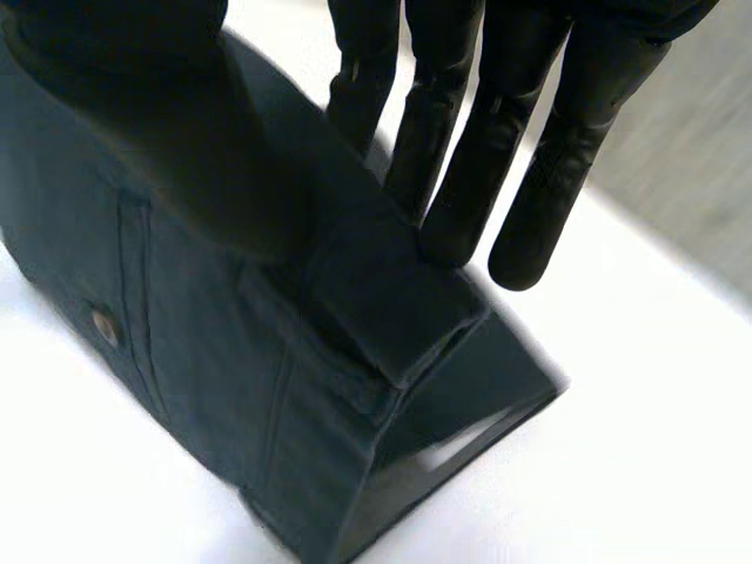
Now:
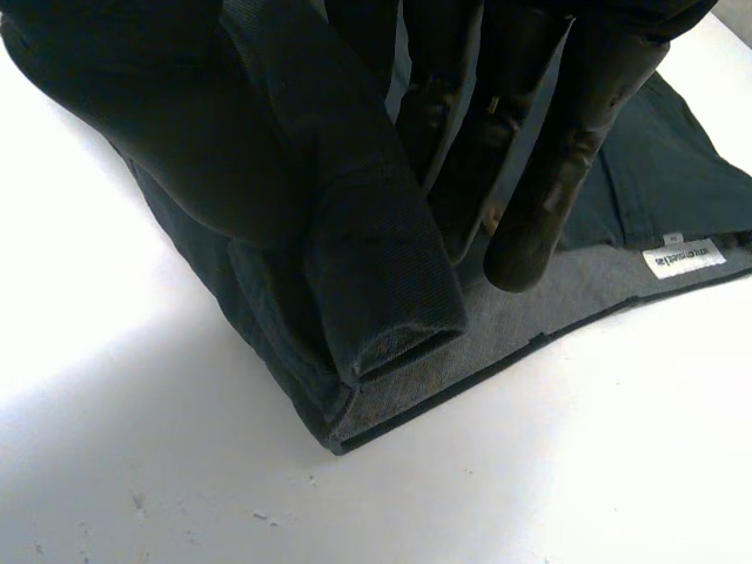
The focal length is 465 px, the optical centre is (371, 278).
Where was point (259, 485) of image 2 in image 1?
out of view
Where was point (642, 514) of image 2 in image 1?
out of view
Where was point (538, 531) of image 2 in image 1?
out of view
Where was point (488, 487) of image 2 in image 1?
out of view
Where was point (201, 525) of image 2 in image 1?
out of view
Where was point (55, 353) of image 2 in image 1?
out of view
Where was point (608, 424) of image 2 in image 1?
out of view
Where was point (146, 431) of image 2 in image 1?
out of view
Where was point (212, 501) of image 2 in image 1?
out of view
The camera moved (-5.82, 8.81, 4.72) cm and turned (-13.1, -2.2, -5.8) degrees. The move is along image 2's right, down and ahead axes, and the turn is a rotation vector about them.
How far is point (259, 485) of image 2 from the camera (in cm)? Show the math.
Match in image 1: out of view, so can't triangulate
Estimated depth ≈ 13.8 cm
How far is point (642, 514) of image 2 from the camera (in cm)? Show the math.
Match in image 1: out of view, so can't triangulate
Estimated depth ≈ 17.2 cm
